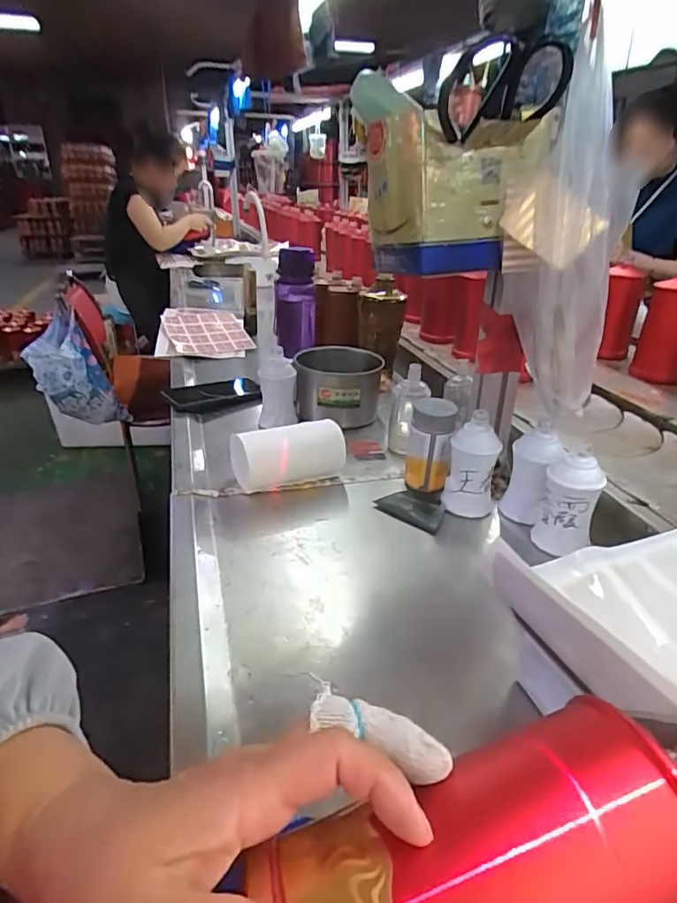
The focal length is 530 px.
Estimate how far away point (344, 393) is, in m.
0.810
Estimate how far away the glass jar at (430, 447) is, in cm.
65.5
